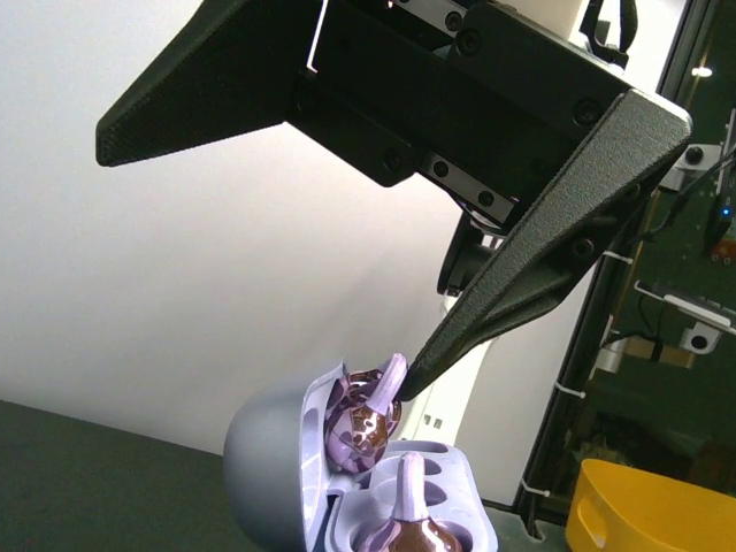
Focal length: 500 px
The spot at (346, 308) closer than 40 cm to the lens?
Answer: No
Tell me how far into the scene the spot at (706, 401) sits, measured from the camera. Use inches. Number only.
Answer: 94.1
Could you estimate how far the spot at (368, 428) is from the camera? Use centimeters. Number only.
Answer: 10.1
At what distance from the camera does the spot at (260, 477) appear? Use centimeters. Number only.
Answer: 8.1
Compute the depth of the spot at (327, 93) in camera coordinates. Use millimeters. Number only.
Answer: 177
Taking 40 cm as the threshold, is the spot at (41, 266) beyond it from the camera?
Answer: Yes
